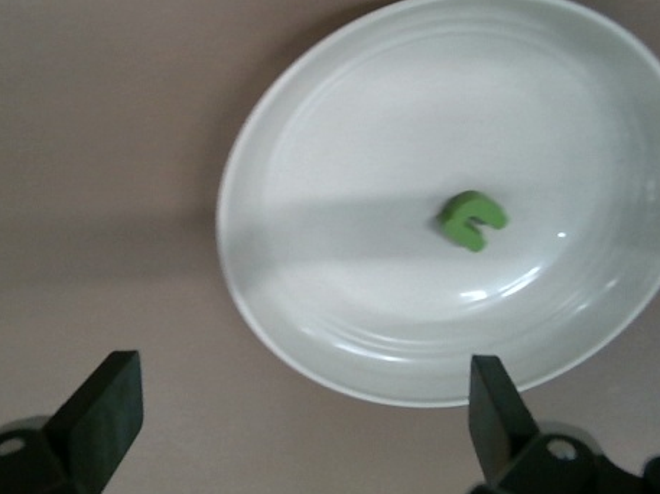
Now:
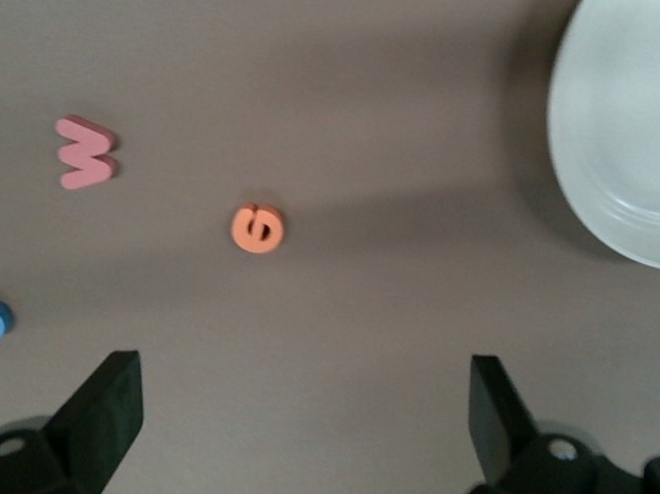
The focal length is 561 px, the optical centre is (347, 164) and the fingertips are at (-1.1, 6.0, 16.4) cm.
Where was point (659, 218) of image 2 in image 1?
[378, 341]
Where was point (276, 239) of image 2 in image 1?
out of view
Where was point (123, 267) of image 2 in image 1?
out of view
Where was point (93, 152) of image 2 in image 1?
out of view
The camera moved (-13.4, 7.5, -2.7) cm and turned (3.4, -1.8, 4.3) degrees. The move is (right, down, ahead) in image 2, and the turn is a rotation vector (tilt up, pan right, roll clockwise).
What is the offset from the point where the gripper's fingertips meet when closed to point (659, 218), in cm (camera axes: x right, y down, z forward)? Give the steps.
Match in image 1: (378, 341)
Lens distortion: small
Corrected for the turn = (378, 341) rotated by (-3.4, 1.8, -4.3) degrees = (411, 375)
Shift in x = 411 − 659 = -248 px
Pixels from centre = 411 − 347 = 64 px
Depth = (focal length × move right − pixels from centre × move ahead) ÷ shift = (561 × (-13.4) − 64 × (-2.7)) ÷ (-248) = (-7517.4 − (-172.8)) ÷ (-248) = -7344.6 ÷ (-248) = 29.6 cm
Right of the camera = (x − centre x) × depth ÷ focal length = (659 − 347) × 29.6 ÷ 561 = 16.5 cm
Down from the camera = (y − centre y) × depth ÷ focal length = (218 − 164) × 29.6 ÷ 561 = 2.8 cm
From the fingertips = (right, down, depth) − fingertips = (16.5, 2.8, 29.6) − (-1.1, 6.0, 16.4) = (17.6, -3.2, 13.2) cm
Is that point where the fingertips would close? no
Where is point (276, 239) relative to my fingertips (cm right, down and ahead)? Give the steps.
Match in image 1: out of view, so can't triangulate
Depth ≈ 29.0 cm
Right of the camera = (x − centre x) × depth ÷ focal length = (276 − 347) × 29.0 ÷ 561 = -3.7 cm
Down from the camera = (y − centre y) × depth ÷ focal length = (239 − 164) × 29.0 ÷ 561 = 3.9 cm
From the fingertips = (right, down, depth) − fingertips = (-3.7, 3.9, 29.0) − (-1.1, 6.0, 16.4) = (-2.6, -2.1, 12.6) cm
Is that point where the fingertips would close? no
